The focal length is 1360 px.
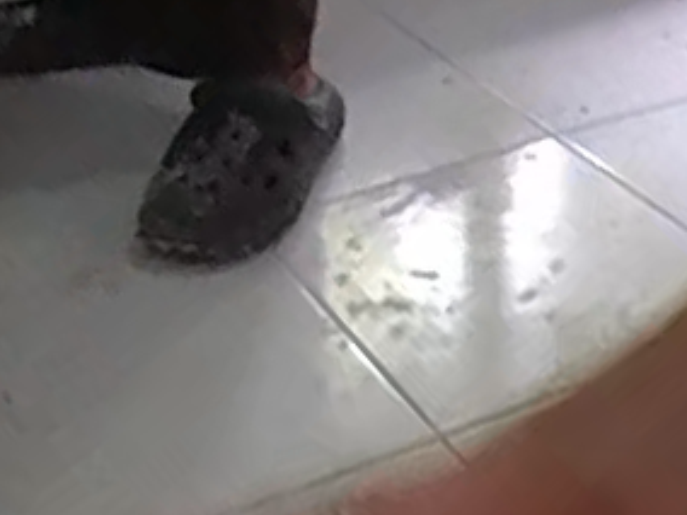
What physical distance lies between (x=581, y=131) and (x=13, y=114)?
0.559 meters

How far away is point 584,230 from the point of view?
112.0cm

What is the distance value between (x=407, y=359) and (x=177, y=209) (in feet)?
0.777

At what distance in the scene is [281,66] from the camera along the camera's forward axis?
49.06 inches

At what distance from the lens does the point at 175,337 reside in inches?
39.61

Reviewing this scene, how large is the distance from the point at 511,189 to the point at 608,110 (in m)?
0.186

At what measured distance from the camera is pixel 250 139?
116.6 cm

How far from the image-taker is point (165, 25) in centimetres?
156.7

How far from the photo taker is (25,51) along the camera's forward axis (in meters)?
1.442

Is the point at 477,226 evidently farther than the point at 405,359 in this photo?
Yes

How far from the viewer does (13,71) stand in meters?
1.425

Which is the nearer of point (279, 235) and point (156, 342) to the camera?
point (156, 342)

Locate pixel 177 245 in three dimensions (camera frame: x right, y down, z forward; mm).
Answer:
(-133, -10, 1092)

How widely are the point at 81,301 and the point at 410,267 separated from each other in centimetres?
26.5

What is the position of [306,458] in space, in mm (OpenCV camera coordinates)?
(-24, 125, 856)

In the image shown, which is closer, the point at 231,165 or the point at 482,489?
the point at 482,489

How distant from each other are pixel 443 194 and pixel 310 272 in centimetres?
15.9

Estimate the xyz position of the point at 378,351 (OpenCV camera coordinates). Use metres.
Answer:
(0.025, 0.069, 1.013)

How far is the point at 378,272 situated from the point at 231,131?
0.599 ft

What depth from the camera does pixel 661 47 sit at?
4.610ft

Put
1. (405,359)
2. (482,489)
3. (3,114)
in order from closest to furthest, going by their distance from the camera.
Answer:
1. (482,489)
2. (405,359)
3. (3,114)

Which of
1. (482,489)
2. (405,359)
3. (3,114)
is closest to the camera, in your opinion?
(482,489)

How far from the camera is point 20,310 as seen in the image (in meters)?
1.009
